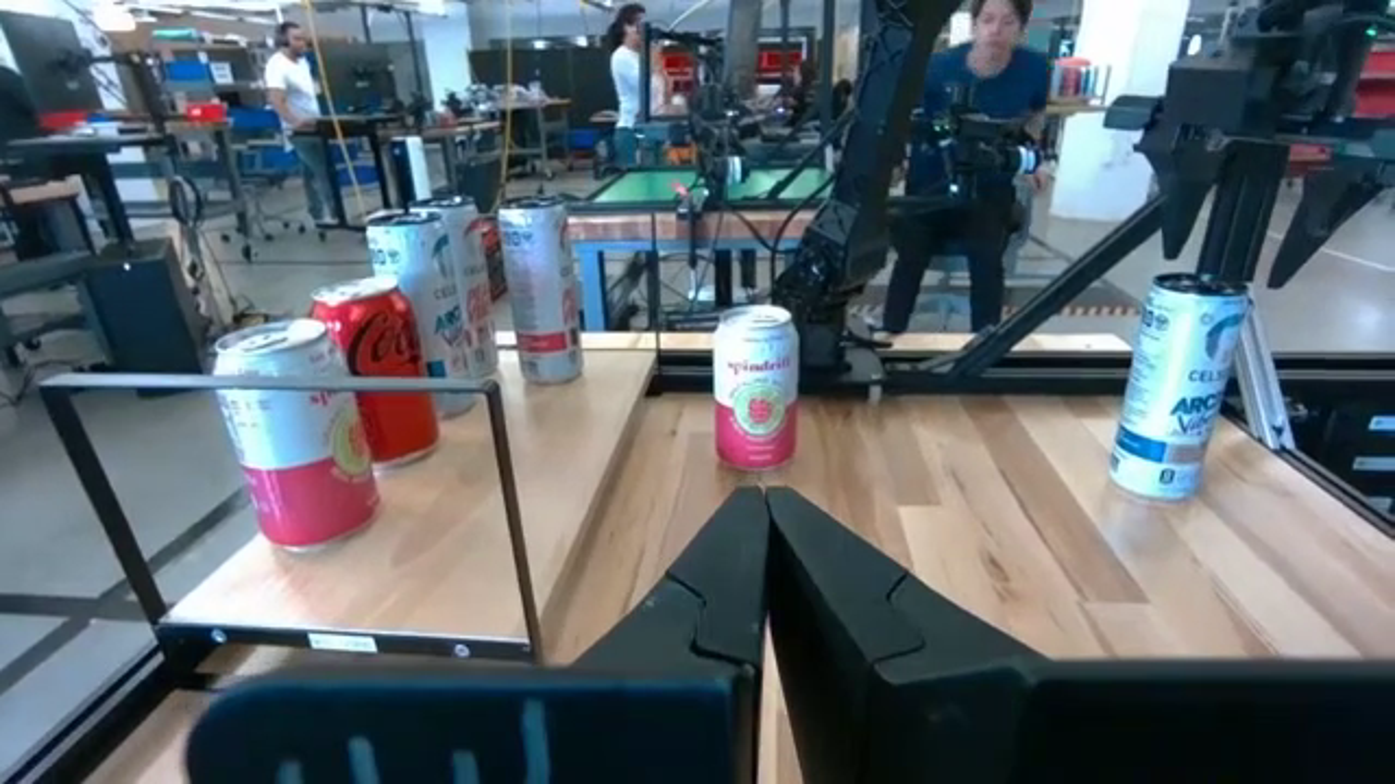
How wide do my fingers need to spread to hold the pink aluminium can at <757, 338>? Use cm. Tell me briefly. Looks like 6.2cm.
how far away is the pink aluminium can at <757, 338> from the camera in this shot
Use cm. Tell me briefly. The depth is 51.9cm.
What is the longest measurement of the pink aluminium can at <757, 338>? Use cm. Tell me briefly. 12.7cm end to end.
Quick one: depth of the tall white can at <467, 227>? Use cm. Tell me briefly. Close to 58.4cm.
